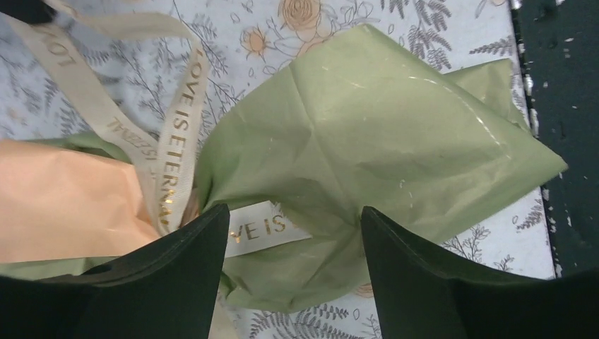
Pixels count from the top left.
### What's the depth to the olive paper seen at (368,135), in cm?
approximately 13.9 cm

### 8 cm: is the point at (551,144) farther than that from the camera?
yep

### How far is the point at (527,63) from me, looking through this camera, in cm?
approximately 16.8 cm

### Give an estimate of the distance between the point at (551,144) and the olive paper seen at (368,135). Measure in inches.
approximately 4.6 in

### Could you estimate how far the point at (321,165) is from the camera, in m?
approximately 0.146 m

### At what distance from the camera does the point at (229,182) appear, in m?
approximately 0.166 m

